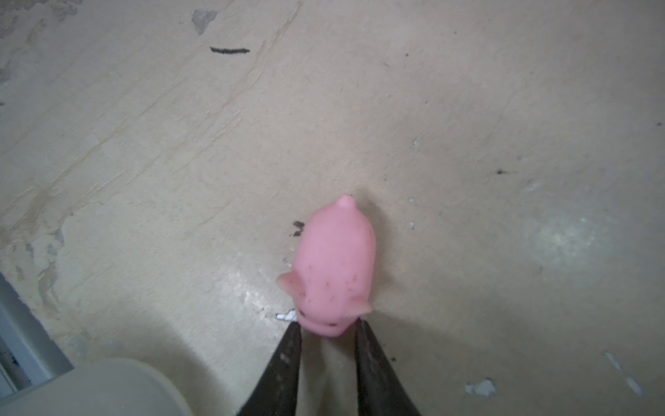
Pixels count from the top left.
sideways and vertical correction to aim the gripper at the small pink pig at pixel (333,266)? right: 0.3 cm, then up: 3.1 cm
